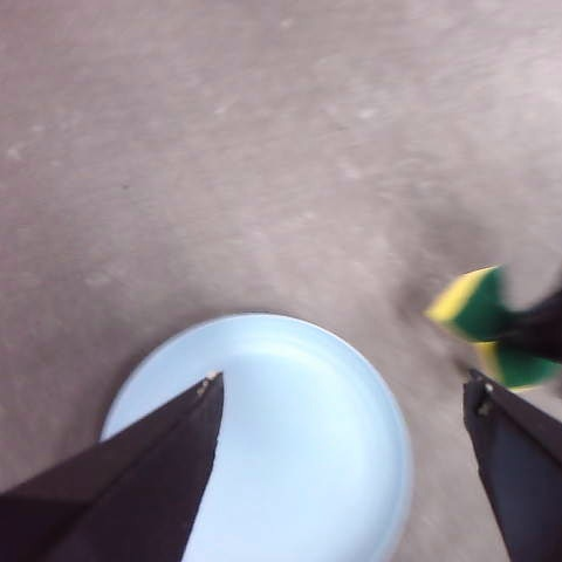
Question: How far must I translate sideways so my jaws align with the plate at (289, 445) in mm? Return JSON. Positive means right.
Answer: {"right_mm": -39}

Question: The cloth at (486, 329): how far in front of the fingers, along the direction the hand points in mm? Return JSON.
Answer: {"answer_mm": 272}

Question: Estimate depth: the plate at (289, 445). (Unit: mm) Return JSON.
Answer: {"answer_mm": 375}

